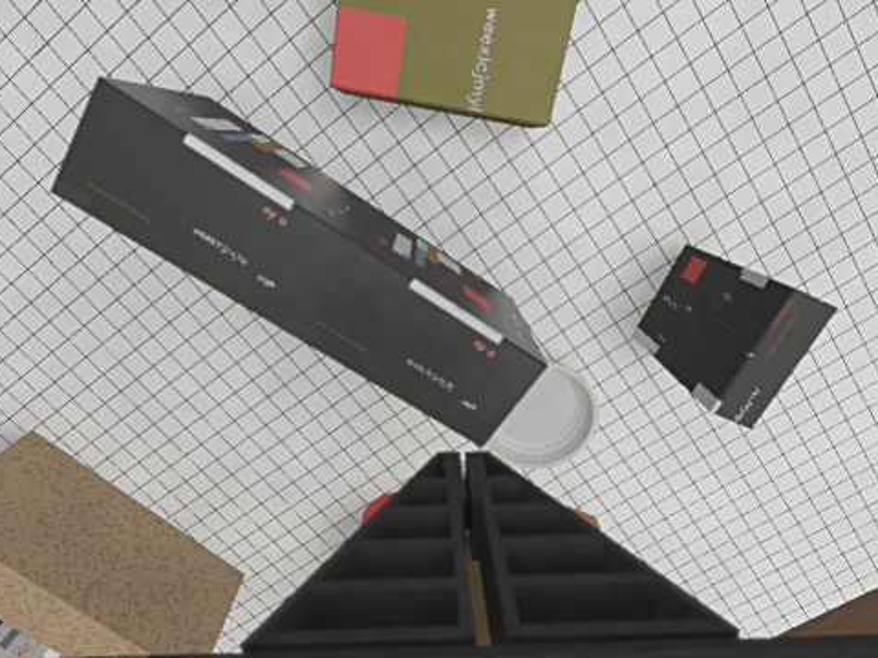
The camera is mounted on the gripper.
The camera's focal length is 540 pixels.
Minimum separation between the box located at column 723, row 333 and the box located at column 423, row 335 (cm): 5.9 centimetres
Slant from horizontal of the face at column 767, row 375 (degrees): 0 degrees
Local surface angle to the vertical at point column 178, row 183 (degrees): 90 degrees
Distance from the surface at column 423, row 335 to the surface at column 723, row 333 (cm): 10.8 centimetres
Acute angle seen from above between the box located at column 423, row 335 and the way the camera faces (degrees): 53 degrees
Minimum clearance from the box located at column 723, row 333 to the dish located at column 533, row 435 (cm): 2.8 centimetres
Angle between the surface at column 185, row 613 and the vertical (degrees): 0 degrees
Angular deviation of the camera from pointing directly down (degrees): 19 degrees
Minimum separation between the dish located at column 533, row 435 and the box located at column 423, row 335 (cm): 1.3 centimetres
